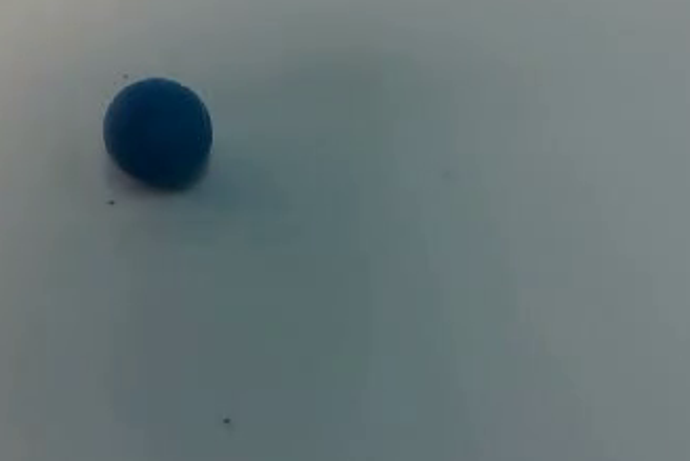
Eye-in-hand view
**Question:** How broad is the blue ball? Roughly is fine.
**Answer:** 4 cm

